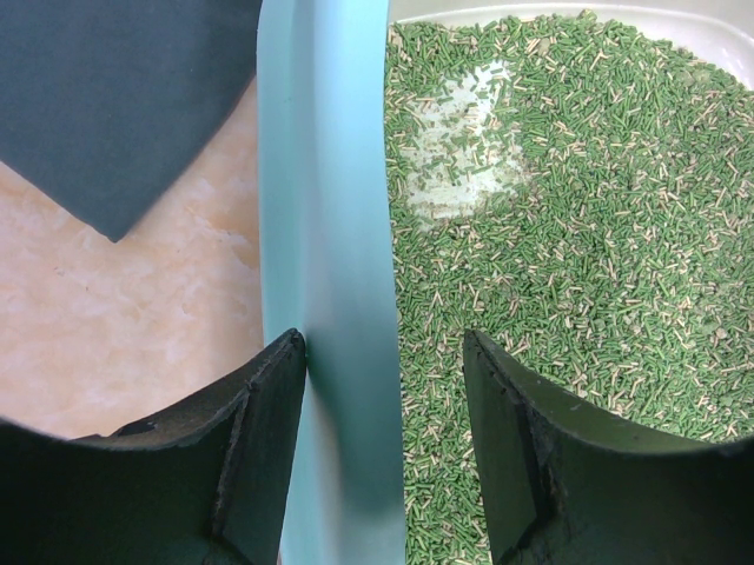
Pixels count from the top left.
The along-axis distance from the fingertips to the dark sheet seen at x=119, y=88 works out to 141 mm.
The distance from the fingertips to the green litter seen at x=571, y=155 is 193 mm.
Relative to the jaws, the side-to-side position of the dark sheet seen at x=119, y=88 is 136 mm to the left.
